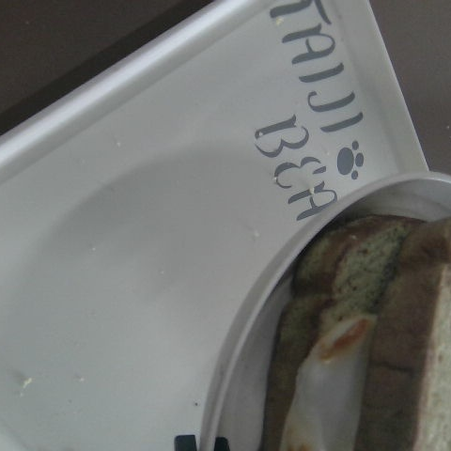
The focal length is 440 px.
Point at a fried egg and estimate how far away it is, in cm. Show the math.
Position in the image: (321, 375)
Edges: (296, 377), (364, 389)
Span in pixels = sqrt((364 - 296)^2 + (389 - 377)^2) = 69 px
Actual span ≈ 2.1 cm
Distance from the camera = focal length * actual span / span in pixels = 440 * 2.1 / 69 = 13.4 cm
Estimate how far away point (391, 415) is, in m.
0.127
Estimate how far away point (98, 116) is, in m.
0.181
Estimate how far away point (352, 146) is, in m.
0.237
